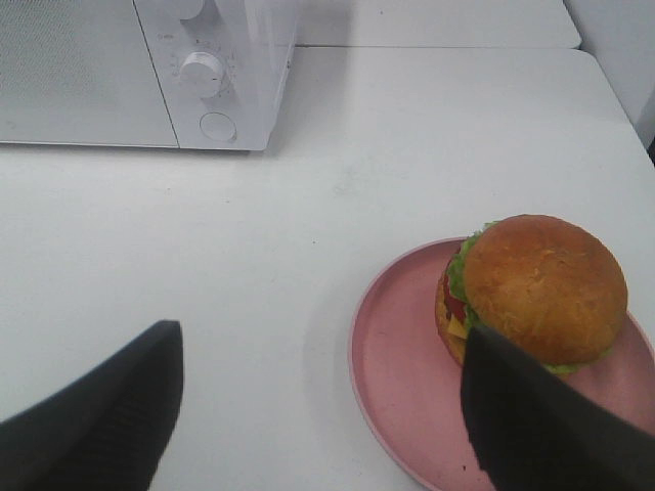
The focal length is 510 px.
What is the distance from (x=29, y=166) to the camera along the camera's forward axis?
549 mm

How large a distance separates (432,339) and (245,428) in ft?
0.492

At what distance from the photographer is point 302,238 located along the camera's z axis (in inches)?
18.33

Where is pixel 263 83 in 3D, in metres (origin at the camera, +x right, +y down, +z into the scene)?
(-0.062, -0.138, 0.496)

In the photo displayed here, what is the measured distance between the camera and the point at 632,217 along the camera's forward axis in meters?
0.473

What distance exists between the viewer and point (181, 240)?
0.470 m

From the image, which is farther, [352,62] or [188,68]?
[352,62]

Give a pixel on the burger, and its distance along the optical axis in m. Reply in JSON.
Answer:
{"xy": [532, 292], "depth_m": 0.308}

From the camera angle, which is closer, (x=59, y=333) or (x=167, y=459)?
(x=167, y=459)

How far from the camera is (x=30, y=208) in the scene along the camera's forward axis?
0.507 m

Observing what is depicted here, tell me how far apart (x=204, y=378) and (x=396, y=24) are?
566 millimetres

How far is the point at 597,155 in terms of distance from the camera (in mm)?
532

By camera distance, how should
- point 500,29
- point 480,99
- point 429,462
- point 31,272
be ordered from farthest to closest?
point 500,29 → point 480,99 → point 31,272 → point 429,462

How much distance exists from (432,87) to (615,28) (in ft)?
0.757

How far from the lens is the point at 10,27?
445 mm

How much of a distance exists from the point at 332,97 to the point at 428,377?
1.208ft

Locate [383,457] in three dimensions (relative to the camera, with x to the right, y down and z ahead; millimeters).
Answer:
(36, 151, 335)

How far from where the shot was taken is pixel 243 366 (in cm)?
38.3
